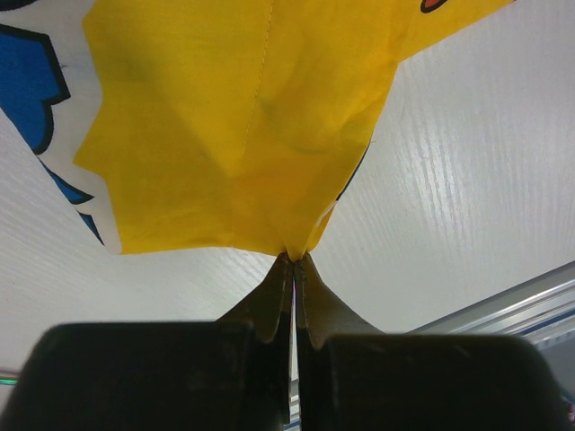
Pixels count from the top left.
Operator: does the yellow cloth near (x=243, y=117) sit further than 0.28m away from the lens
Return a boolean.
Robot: False
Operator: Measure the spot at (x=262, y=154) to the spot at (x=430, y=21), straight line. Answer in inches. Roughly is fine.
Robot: About 3in.
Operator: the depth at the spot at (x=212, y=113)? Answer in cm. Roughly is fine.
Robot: About 12cm.
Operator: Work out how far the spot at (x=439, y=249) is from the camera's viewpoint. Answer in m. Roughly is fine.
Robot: About 0.21m.
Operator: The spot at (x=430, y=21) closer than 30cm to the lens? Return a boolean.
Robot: True
